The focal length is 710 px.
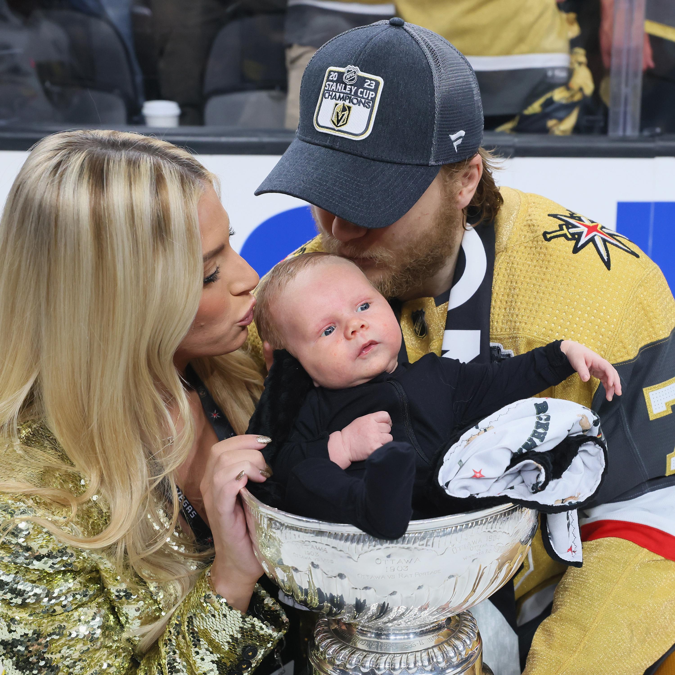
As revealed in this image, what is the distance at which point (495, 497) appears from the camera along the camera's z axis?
93 centimetres

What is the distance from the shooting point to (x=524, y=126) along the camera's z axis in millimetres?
2625

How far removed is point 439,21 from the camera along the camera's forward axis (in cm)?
241

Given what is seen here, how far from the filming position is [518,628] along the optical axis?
4.61ft

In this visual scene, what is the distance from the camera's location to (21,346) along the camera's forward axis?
1.26 meters

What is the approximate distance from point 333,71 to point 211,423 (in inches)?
29.9

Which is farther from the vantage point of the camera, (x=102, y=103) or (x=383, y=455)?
(x=102, y=103)

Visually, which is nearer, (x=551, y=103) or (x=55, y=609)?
(x=55, y=609)

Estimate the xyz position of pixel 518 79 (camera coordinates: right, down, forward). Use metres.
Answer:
(0.64, -0.91, 2.50)

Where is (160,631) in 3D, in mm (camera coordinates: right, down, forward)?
(-310, 513, 1239)

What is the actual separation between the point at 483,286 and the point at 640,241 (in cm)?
149

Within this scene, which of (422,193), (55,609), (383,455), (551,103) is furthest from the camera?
(551,103)

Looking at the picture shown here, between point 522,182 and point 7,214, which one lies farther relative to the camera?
point 522,182

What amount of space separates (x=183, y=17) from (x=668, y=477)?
7.22ft

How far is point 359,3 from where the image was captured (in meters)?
2.49

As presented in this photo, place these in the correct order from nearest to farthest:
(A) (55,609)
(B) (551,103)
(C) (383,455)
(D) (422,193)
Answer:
(C) (383,455) < (A) (55,609) < (D) (422,193) < (B) (551,103)

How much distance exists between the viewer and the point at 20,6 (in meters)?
2.54

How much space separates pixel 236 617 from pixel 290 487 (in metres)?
0.28

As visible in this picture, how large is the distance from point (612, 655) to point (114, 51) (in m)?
2.45

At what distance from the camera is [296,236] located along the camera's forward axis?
2.70 metres

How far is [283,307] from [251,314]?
116 mm

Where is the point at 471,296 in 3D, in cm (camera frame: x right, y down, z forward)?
(27, -8, 144)

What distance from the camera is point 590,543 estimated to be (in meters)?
1.27
